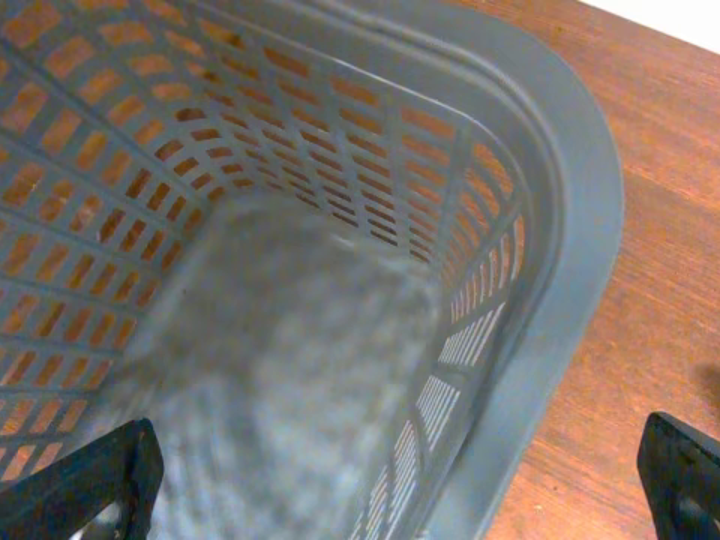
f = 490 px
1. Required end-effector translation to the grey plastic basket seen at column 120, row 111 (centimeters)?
17.5cm to the left, 2.9cm up and 24.0cm forward, relative to the hand.
